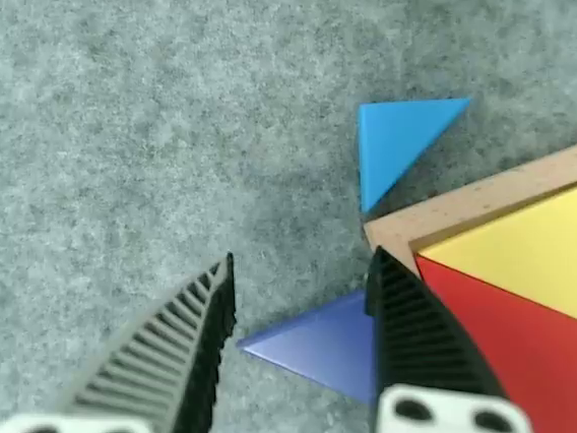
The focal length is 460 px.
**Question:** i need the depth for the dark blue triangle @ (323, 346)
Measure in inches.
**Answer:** It's about 5.8 inches away.

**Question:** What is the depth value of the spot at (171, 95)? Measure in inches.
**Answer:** It's about 6.4 inches away.

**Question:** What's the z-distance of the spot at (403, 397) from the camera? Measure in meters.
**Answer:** Looks like 0.077 meters.

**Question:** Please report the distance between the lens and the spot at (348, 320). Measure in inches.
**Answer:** It's roughly 5.8 inches from the lens.

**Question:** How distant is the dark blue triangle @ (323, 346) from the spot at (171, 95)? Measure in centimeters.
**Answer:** Approximately 10.1 centimeters.

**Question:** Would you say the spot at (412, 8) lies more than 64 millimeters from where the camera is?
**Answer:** yes

